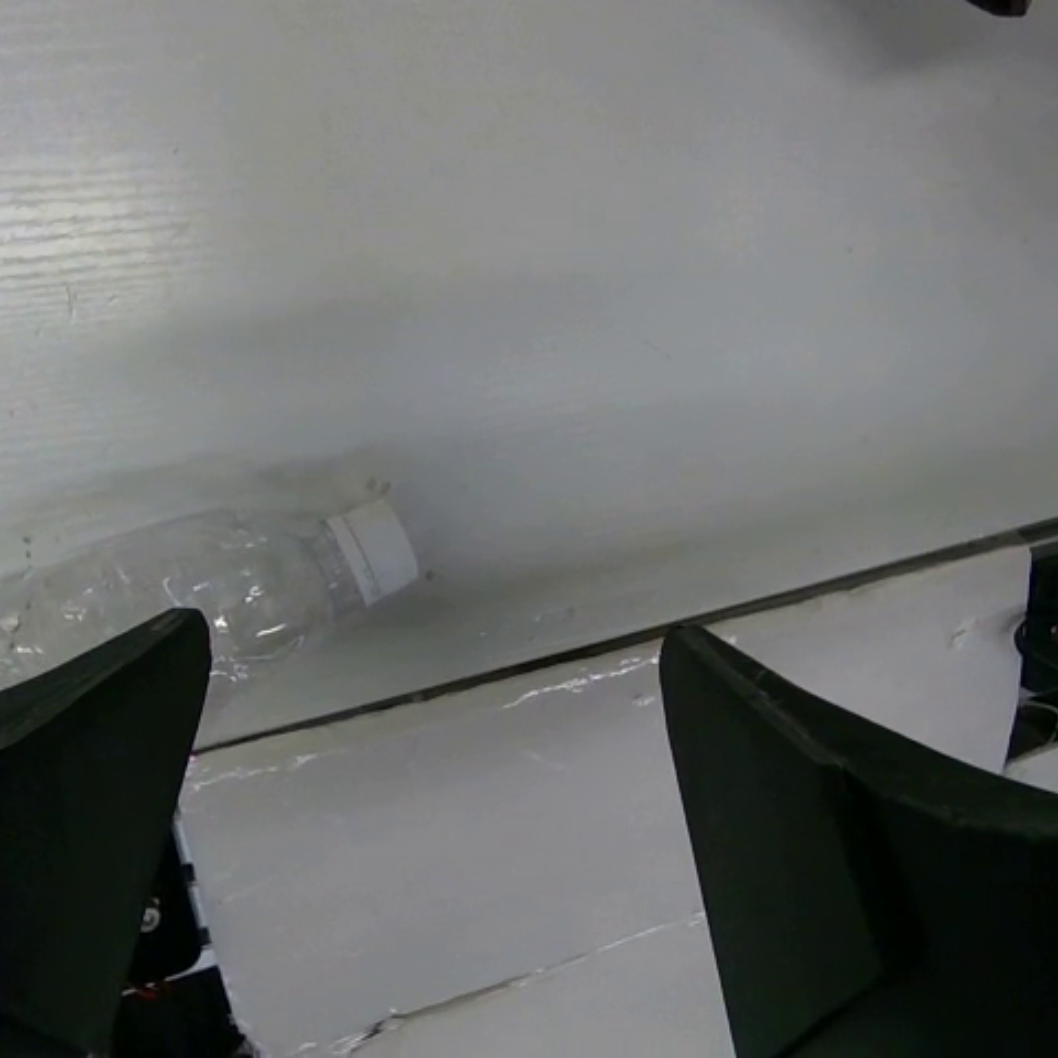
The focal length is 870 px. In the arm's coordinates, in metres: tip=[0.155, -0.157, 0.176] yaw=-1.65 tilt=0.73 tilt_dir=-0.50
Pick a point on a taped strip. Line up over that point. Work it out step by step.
Taped strip: at (488, 860)
Where the gripper would land: (283, 483)
Offset right in the image ≈ 0.079 m
Offset up in the image ≈ -0.166 m
Image right, in the arm's axes = (cos(yaw), sin(yaw)) = (cos(-1.65), sin(-1.65)) = (-0.079, -0.997)
Image up, in the arm's axes = (-sin(yaw), cos(yaw)) = (0.997, -0.079)
Move = offset right × image right + offset up × image up = 0.079 × (-0.079, -0.997) + (-0.166) × (0.997, -0.079) = (-0.172, -0.066) m
Target = tip + move = (0.155, -0.157) + (-0.172, -0.066) = (-0.017, -0.223) m
Distance to move = √((-0.172)² + (-0.066)²) = 0.184 m
Lined up before the move (within 0.02 m)? 0.184 ≥ 0.02, so no
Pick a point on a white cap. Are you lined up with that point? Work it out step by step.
White cap: at (371, 552)
Where the gripper would land: (283, 483)
Offset right in the image ≈ 0.020 m
Offset up in the image ≈ -0.016 m
Image right, in the arm's axes = (cos(yaw), sin(yaw)) = (cos(-1.65), sin(-1.65)) = (-0.079, -0.997)
Image up, in the arm's axes = (-sin(yaw), cos(yaw)) = (0.997, -0.079)
Move = offset right × image right + offset up × image up = 0.020 × (-0.079, -0.997) + (-0.016) × (0.997, -0.079) = (-0.018, -0.019) m
Target = tip + move = (0.155, -0.157) + (-0.018, -0.019) = (0.137, -0.176) m
Distance to move = √((-0.018)² + (-0.019)²) = 0.026 m
Lined up (within 0.02 m)? 0.026 ≥ 0.02, so no
